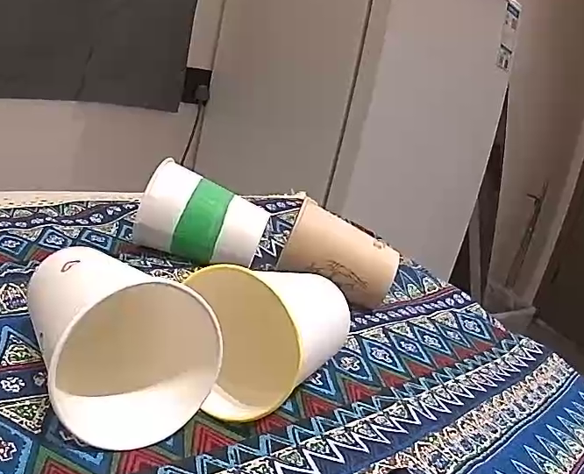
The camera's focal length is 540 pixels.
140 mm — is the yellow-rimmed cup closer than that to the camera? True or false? false
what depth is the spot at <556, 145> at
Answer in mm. approximately 2526 mm
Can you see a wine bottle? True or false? false
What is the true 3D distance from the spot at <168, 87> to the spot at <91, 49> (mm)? approximately 214 mm
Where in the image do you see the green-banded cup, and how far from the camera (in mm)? <199, 216>, 391 mm
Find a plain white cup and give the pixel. <129, 357>
